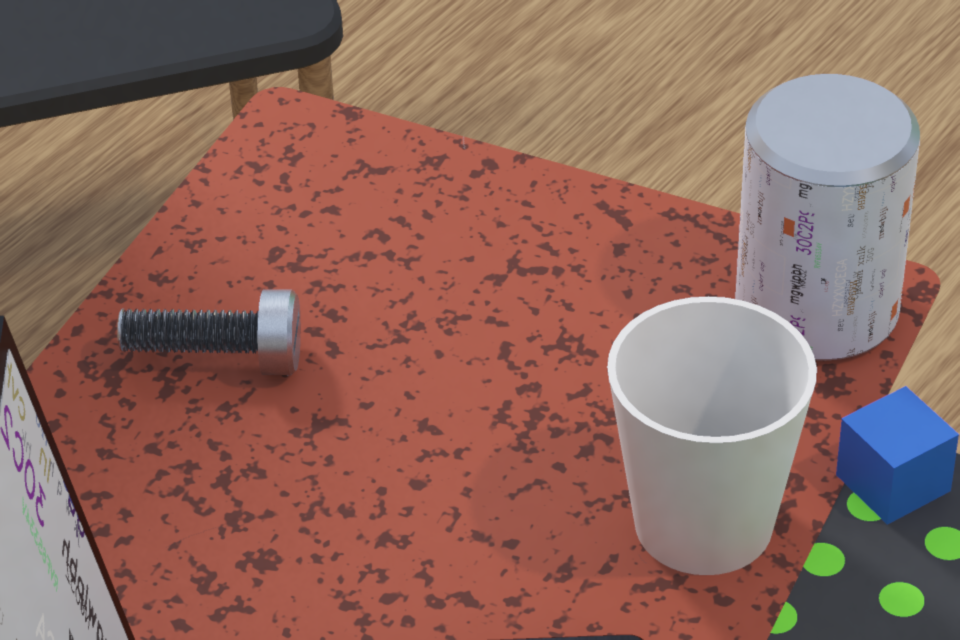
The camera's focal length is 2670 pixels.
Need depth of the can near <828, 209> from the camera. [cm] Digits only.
112.0
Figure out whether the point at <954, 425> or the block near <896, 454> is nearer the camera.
block near <896, 454>
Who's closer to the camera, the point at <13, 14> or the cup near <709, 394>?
cup near <709, 394>
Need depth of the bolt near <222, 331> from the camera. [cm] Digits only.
117.3
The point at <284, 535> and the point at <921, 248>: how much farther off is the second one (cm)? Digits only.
151.6
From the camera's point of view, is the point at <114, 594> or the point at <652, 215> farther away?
point at <652, 215>
